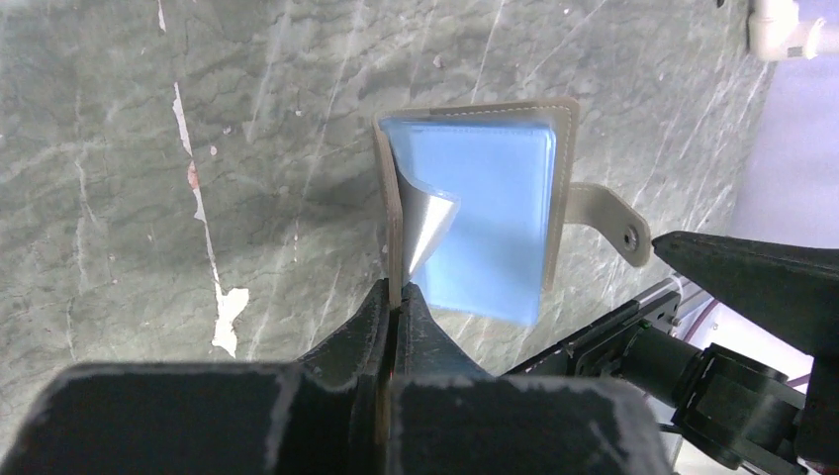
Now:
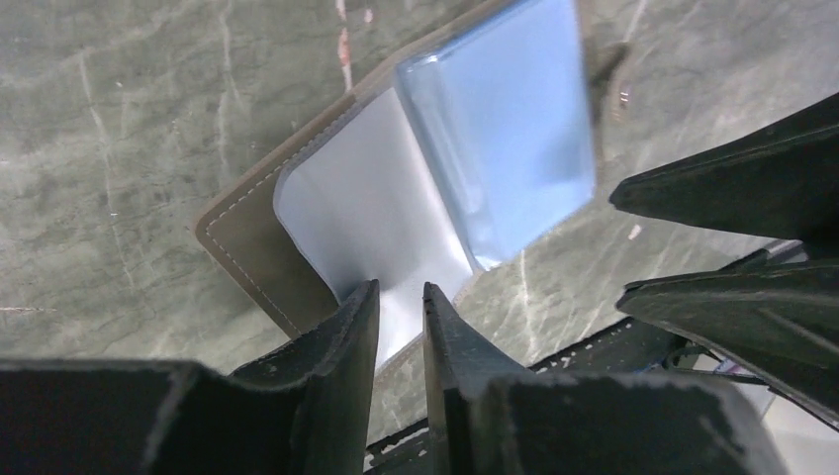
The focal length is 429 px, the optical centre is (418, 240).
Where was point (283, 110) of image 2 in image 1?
[138, 227]
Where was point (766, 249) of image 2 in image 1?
[636, 300]
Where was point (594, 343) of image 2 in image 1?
hidden
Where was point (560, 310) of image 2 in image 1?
hidden
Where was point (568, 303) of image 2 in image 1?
hidden
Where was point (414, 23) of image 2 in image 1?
[256, 152]
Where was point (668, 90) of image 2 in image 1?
hidden
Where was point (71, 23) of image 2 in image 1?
out of view
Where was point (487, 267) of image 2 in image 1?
hidden
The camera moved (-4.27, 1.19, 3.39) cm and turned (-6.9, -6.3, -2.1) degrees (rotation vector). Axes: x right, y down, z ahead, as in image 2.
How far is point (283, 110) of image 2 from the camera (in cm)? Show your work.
Match in image 1: (138, 227)
Lens distortion: small
With the camera's turn undone = (138, 227) rotated by (6.9, 6.3, 2.1) degrees = (200, 168)
Disparity in x = 200 - 283 = -83 px
Pixels from centre = 200 - 418 = -218 px
Depth = (focal length · move right - pixels from centre · move ahead) / disparity = (429 · (-4.27) - (-218) · 3.39) / (-83) = (-1831.83 - (-739.02)) / (-83) = -1092.81 / (-83) = 13.2 cm
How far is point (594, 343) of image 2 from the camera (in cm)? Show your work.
Match in image 1: hidden, so can't triangulate
Depth ≈ 29.0 cm
